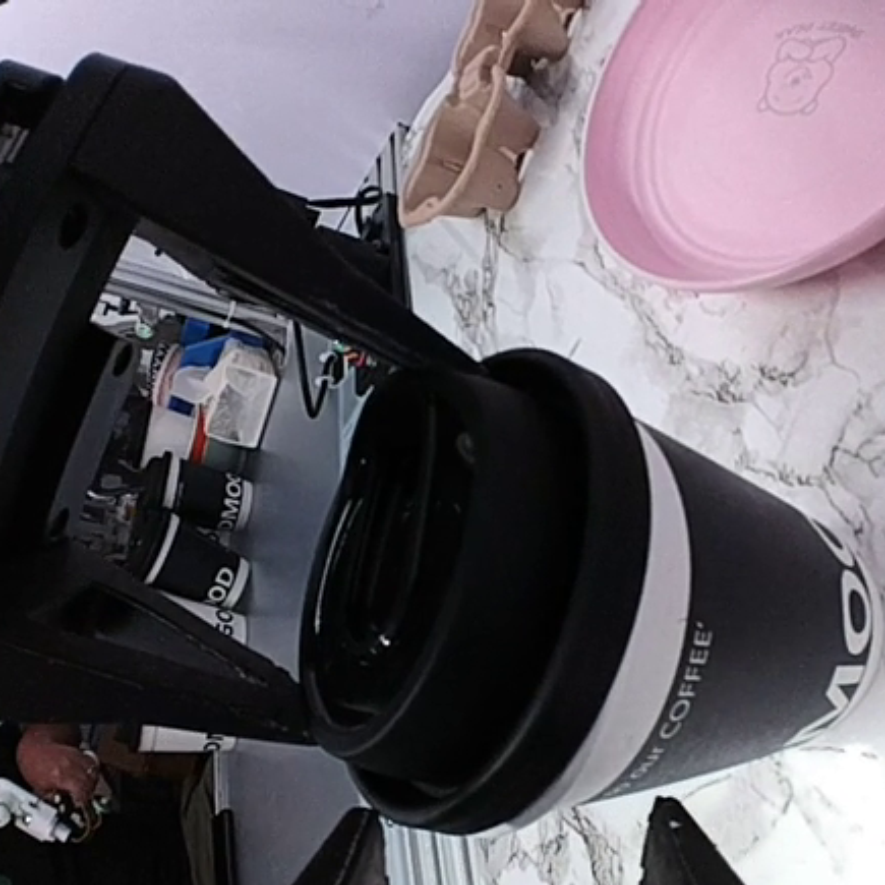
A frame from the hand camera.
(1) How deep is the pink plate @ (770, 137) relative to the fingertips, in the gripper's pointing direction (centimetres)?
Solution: 19.2
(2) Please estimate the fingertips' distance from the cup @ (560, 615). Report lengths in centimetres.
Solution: 3.5
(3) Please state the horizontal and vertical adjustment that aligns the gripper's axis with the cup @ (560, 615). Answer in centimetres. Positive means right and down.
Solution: 0.6, -3.2
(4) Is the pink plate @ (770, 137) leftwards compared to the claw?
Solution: Nope.
